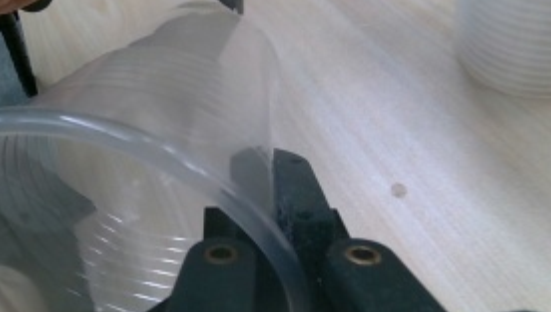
1. Give me the direct distance from the spot at pixel (534,141) to the spot at pixel (460,23). [mm] Digits only.
56
2. distance camera the spot at pixel (414,63)
[mm] Digits only.
215
3. Depth of the spot at pixel (514,85) from the viewer (mm)? Digits only.
189
4. Measure the straight-line distance from the spot at pixel (310,3) to the spot at pixel (444,225). [mm] Digits only.
144
5. Is the separation between the spot at pixel (124,31) and the camera under 500 mm? Return a boolean.
true
